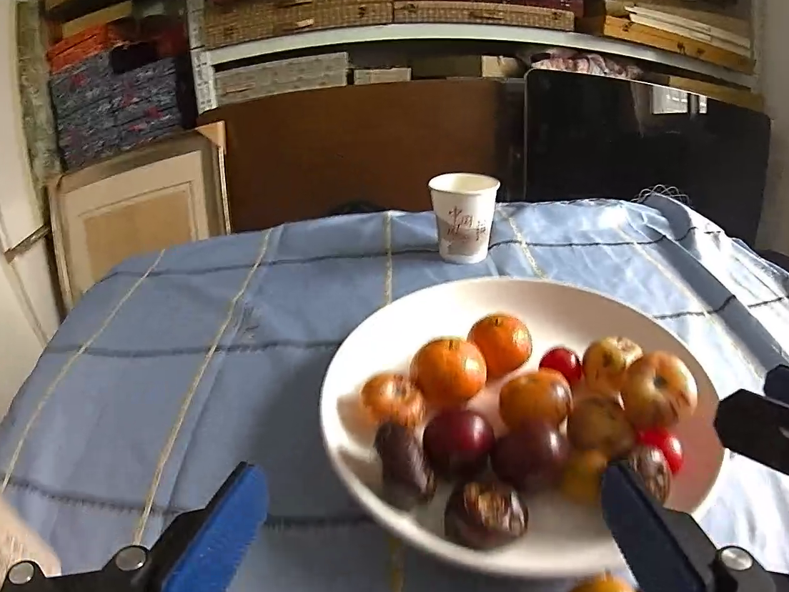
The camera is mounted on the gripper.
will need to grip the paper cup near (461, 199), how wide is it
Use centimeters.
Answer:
5.9 cm
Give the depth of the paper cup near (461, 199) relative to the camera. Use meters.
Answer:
0.421 m
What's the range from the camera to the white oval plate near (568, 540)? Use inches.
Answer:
8.0 in
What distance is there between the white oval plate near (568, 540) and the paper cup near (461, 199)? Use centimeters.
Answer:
33.3 cm
